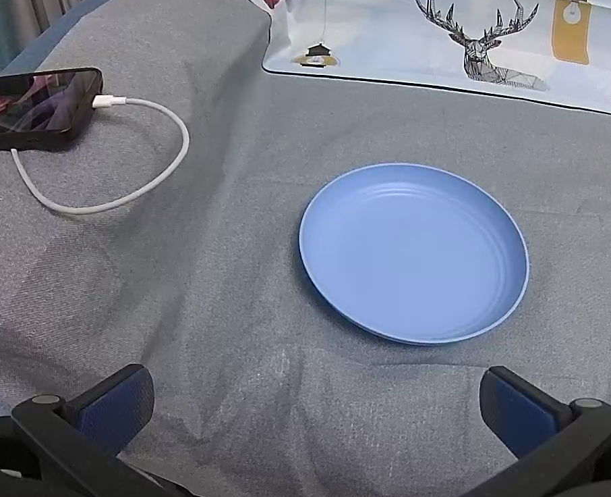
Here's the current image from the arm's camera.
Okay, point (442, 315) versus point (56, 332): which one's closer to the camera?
Point (56, 332).
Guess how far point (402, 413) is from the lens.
Approx. 13.2 inches.
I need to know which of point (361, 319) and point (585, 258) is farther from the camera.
Point (585, 258).
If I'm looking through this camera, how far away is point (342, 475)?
Approx. 12.3 inches.
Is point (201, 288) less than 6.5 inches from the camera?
No.
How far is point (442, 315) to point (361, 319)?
Approx. 2.8 inches.
